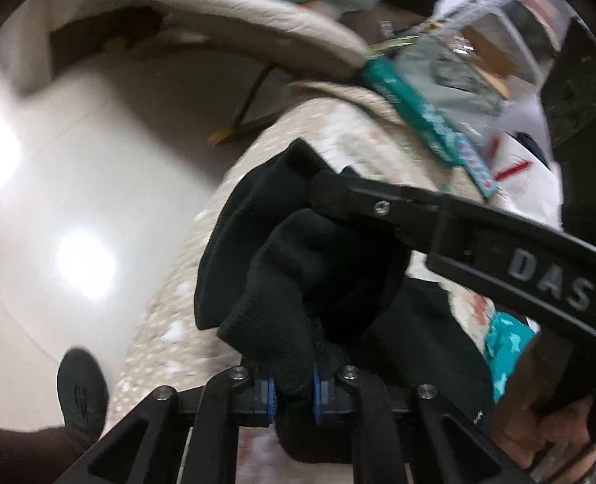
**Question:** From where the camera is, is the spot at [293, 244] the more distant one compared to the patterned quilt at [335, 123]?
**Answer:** No

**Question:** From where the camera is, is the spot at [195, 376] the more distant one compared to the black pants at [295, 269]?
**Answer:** Yes

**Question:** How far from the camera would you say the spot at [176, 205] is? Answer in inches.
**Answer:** Approximately 21 in

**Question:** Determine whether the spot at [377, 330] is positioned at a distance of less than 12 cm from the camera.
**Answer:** No

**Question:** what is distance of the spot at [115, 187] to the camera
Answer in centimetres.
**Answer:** Approximately 45 cm

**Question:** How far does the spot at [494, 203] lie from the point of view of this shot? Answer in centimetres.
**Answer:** Approximately 60 cm

